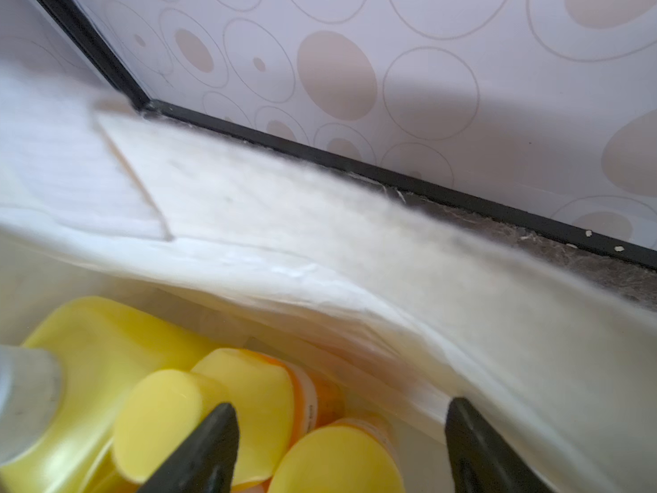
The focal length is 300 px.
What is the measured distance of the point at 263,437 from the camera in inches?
4.44

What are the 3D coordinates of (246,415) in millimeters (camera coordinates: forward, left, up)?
(109, 29, -56)

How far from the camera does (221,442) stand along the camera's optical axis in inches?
3.33

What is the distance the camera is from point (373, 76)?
1.062 ft

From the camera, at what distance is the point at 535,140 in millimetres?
293

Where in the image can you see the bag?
(378, 257)

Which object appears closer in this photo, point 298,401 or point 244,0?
point 298,401

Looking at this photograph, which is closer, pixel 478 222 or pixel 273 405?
pixel 273 405

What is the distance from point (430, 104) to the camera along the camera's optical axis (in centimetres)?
31.8

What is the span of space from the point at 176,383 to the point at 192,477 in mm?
30

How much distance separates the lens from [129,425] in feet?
0.290

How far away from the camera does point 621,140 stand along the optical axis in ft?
0.836

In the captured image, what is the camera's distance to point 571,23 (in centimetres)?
20.9

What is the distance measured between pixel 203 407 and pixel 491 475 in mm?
78

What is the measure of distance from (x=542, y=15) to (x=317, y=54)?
0.214 m

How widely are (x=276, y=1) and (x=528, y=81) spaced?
0.255m

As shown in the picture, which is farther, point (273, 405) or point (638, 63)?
point (638, 63)

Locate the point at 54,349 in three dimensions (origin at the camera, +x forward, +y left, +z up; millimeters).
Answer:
(123, 108, -38)
